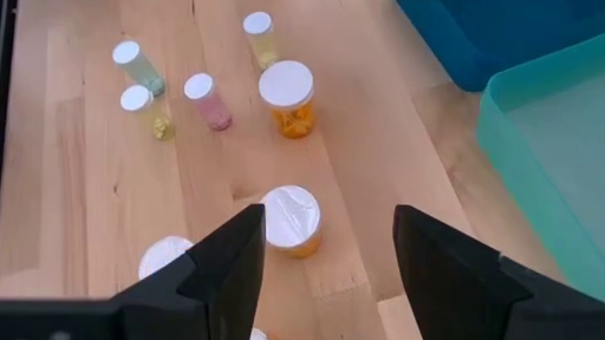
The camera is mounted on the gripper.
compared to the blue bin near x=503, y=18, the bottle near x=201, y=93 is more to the left in this shot.
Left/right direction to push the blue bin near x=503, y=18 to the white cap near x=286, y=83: left.
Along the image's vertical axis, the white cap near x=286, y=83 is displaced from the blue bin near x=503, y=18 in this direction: down.
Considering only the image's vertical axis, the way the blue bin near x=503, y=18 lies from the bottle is up.
